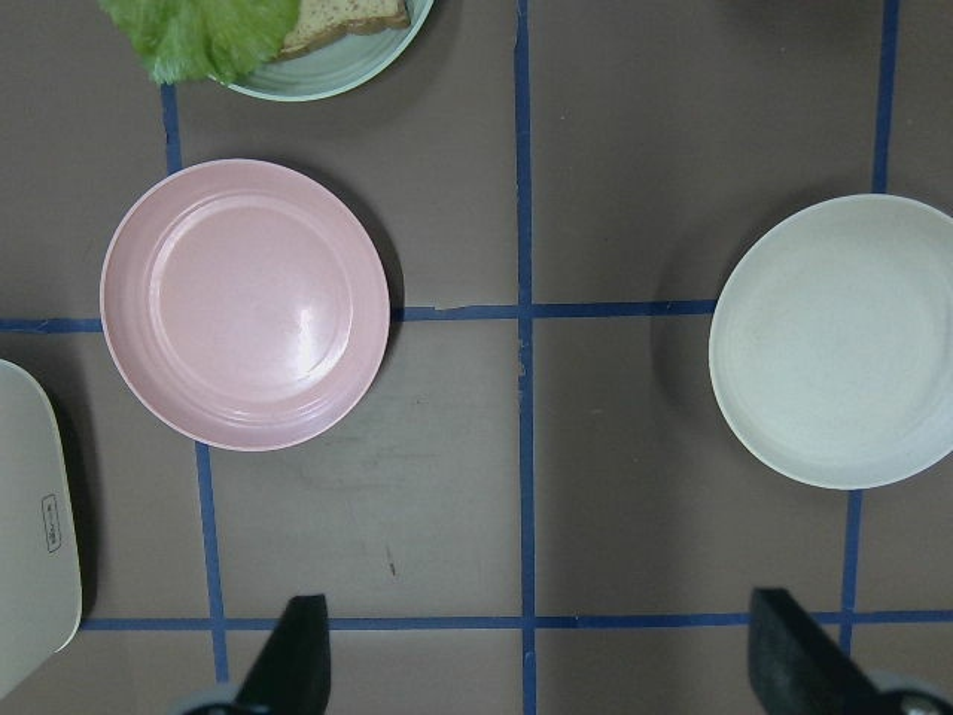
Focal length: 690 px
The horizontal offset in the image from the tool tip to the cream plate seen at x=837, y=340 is 23.2cm right.
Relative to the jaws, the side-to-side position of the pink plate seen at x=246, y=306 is 18.2cm left.
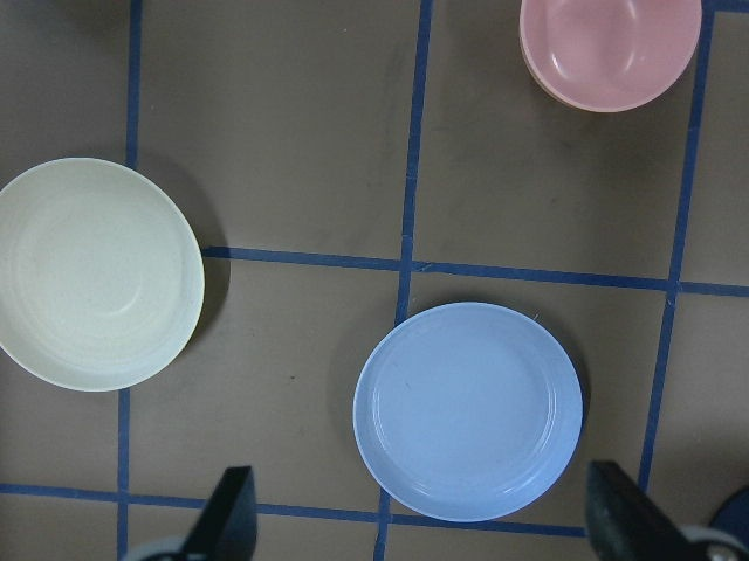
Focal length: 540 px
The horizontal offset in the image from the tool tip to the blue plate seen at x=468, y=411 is 7.0cm right.
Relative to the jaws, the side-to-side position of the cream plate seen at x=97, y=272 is 25.8cm left.
